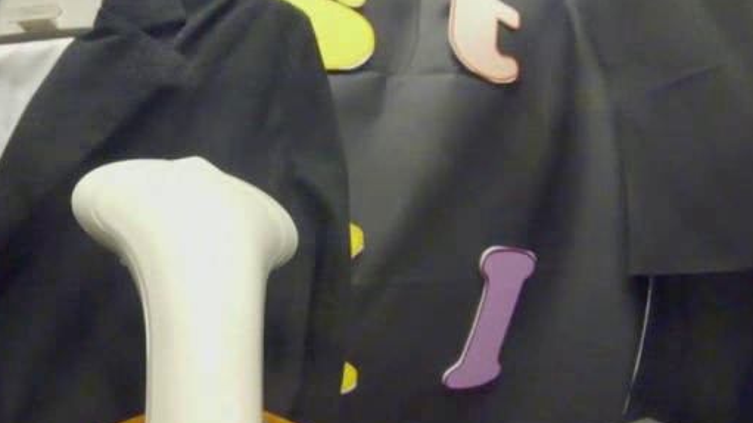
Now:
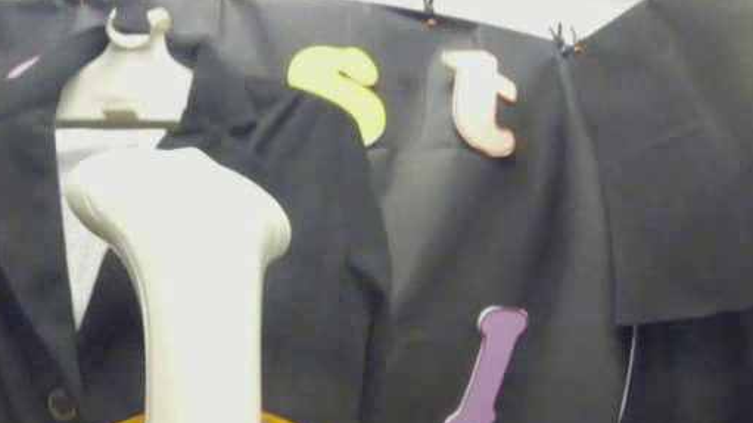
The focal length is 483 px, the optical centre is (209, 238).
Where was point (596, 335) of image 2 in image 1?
[609, 283]
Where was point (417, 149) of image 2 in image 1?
[411, 74]
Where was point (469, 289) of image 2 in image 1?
[469, 226]
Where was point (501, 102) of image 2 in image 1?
[503, 28]
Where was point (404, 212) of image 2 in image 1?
[397, 139]
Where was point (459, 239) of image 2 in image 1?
[457, 171]
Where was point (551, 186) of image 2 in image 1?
[560, 118]
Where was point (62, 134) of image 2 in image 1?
out of view
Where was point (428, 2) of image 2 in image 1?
out of view
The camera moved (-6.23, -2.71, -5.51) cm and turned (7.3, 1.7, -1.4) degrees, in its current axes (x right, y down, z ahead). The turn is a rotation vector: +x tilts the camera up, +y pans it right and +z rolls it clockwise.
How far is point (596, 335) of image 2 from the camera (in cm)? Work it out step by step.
Same point in image 1: (609, 283)
Lens distortion: too large to triangulate
Depth by eye ~ 76.5 cm
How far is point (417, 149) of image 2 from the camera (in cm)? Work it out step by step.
Same point in image 1: (411, 74)
Lens distortion: too large to triangulate
Depth by eye ~ 86.7 cm
